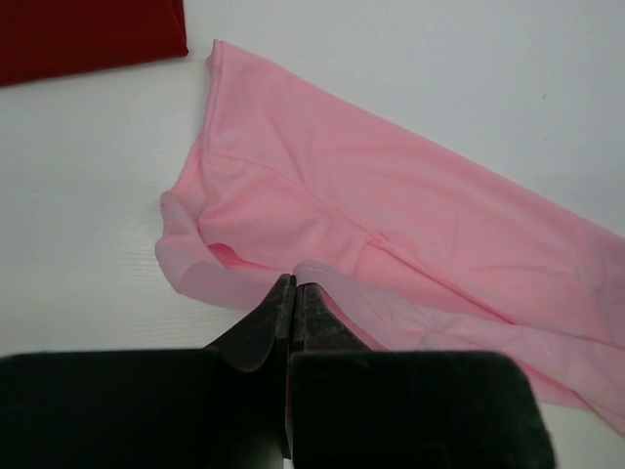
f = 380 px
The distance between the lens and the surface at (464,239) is 392 millimeters.
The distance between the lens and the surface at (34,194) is 335 millimeters.
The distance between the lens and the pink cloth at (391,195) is 382 millimeters.
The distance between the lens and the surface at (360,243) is 371 millimeters.
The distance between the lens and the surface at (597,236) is 421 millimeters.
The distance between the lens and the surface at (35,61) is 336 millimeters.
